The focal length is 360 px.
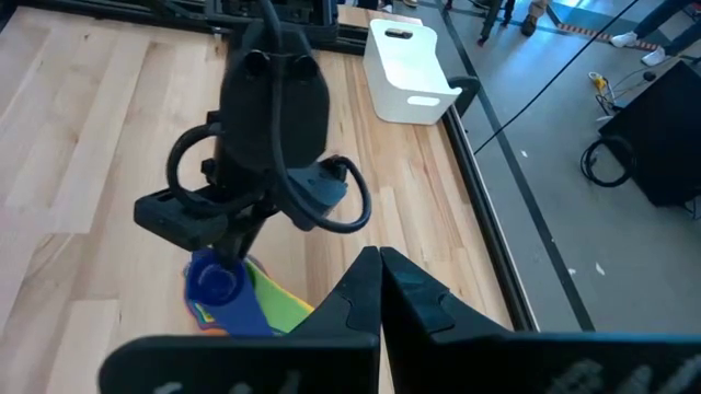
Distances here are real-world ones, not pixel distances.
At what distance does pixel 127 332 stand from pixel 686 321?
224.7 centimetres

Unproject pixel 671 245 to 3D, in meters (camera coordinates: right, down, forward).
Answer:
(1.759, 0.245, 1.893)

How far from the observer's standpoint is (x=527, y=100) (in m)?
2.363

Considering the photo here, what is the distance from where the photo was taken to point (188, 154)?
496 millimetres

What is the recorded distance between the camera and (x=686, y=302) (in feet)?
5.562

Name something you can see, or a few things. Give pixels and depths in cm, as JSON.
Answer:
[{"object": "basket", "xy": [409, 71], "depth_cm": 64.2}]

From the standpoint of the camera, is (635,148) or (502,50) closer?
(635,148)

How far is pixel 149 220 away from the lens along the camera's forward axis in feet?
0.748

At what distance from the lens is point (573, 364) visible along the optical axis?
35 millimetres

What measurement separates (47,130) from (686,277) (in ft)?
8.374

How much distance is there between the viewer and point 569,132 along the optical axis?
2.256 m

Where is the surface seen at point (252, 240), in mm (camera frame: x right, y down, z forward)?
(-88, 37, 332)

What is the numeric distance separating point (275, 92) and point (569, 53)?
352.3 centimetres

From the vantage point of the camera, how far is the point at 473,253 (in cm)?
52.3

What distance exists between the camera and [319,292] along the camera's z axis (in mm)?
435

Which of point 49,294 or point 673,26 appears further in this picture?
point 673,26

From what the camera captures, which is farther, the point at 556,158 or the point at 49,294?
the point at 556,158

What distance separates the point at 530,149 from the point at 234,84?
2.224m
